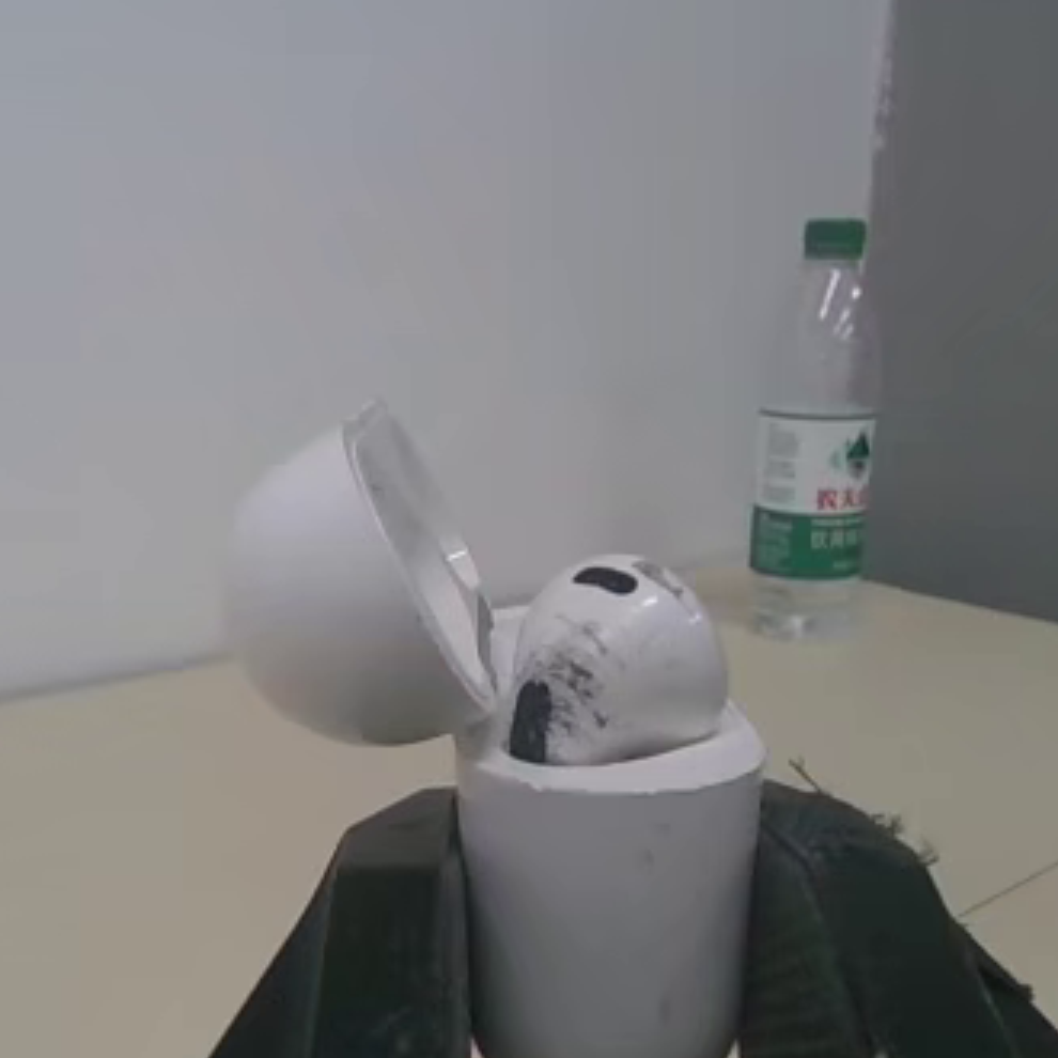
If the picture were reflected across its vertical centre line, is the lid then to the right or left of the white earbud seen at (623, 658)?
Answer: right
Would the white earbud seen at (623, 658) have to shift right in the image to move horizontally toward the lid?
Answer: no
